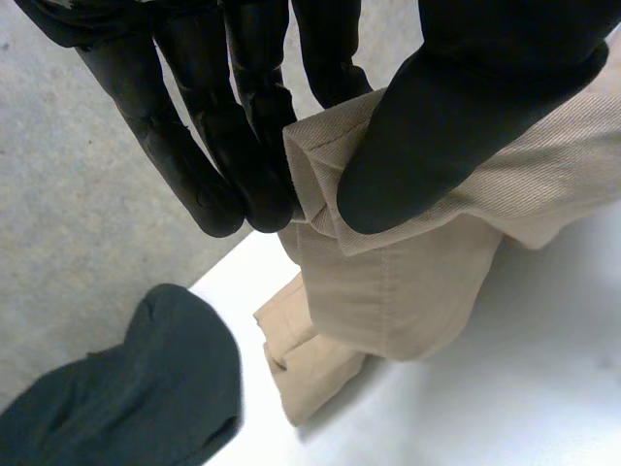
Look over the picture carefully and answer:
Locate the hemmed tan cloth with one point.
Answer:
[388, 282]

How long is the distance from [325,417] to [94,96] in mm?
619

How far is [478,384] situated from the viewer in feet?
0.880

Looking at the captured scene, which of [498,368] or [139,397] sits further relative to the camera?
[139,397]

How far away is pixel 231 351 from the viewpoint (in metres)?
0.478

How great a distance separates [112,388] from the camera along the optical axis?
1.660ft

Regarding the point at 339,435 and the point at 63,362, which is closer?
the point at 339,435

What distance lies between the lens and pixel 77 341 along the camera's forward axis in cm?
68.6

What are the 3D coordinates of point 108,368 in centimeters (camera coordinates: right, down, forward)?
(-31.6, 20.5, 58.7)

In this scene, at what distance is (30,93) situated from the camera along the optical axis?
58.6 centimetres

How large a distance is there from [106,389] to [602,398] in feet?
1.813

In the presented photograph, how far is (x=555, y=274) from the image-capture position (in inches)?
11.76

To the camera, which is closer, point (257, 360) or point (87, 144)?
point (257, 360)

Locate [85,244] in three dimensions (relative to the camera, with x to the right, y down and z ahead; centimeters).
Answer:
(-39.3, 1.4, 65.9)

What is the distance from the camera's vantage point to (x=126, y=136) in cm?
66.3

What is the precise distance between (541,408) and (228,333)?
0.383 meters

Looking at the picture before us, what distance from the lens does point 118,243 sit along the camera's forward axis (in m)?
0.685

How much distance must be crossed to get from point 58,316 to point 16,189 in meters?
0.224
